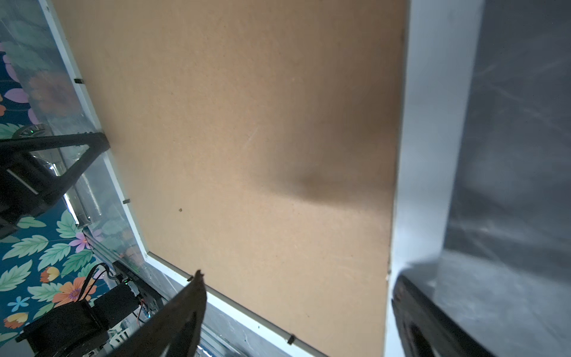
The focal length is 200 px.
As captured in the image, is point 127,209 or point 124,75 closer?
point 124,75

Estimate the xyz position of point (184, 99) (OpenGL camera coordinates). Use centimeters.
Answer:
(-7.6, 4.6, -13.3)

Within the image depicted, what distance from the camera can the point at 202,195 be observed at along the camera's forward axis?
162 millimetres

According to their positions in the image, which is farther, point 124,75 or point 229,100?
point 124,75

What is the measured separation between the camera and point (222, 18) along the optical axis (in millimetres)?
99

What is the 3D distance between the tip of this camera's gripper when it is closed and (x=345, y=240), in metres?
0.04

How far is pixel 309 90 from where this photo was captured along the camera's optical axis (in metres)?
0.09

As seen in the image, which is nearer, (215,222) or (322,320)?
(322,320)

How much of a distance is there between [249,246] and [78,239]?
0.77 metres

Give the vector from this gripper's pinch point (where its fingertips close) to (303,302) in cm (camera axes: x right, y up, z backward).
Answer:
(0.5, -3.9, -5.2)

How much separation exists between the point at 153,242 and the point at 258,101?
260mm

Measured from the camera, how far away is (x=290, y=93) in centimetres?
9.7

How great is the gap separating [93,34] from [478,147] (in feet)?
0.90

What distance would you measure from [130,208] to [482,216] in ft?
1.12

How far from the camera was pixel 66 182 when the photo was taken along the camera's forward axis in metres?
0.20

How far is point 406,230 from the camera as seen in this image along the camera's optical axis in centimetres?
9.1

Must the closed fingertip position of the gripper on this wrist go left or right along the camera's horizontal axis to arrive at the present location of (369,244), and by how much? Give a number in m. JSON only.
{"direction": "right", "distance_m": 0.039}

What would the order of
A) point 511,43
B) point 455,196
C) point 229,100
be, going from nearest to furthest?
1. point 511,43
2. point 455,196
3. point 229,100

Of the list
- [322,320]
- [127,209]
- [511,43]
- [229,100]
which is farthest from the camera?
[127,209]

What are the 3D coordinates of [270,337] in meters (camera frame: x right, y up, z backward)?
(-0.025, -0.139, -0.179)

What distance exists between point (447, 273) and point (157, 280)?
45.6 cm

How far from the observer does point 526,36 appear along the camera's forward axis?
69 mm

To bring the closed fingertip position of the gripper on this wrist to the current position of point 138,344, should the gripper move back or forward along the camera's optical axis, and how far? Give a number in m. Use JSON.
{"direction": "back", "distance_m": 0.037}

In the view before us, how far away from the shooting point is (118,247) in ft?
1.45

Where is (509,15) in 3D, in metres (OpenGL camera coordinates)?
(0.073, 0.051, -0.069)

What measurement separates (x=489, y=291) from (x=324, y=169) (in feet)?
0.32

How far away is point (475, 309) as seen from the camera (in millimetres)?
104
